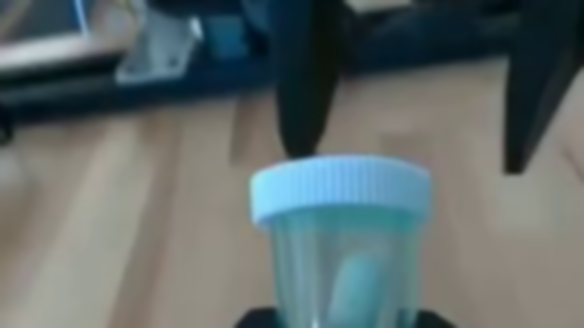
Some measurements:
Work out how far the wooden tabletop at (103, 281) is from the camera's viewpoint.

13.0 inches.

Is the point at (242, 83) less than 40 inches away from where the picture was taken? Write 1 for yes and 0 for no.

1

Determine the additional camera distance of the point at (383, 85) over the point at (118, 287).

5.4 inches.

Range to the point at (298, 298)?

3.8 inches.

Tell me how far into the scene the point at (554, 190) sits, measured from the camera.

13.3 inches.

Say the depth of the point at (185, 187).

15.4 inches.

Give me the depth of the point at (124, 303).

12.4 inches.

